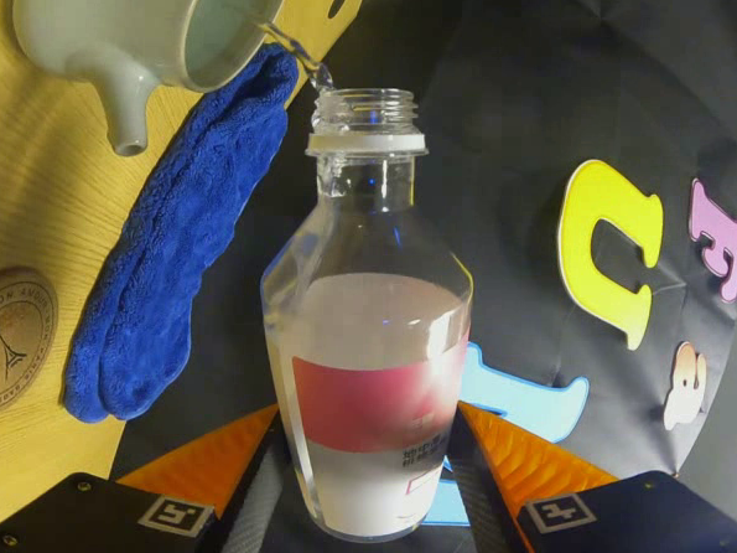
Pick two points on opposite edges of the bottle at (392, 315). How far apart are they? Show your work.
True size ≈ 5.0 cm
Endpoints: (264, 315), (468, 315)
Size in pixels = 468 - 264 = 204 px
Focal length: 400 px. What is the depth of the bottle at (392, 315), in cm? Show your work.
Depth = focal length * true size / size in pixels = 400 * 5.0 / 204 = 9.8 cm
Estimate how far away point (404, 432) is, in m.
0.095
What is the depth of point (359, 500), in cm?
10.5
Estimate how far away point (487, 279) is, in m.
0.592
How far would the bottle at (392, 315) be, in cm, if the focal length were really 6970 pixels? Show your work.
Depth = focal length * true size / size in pixels = 6970 * 5.0 / 204 = 170.8 cm
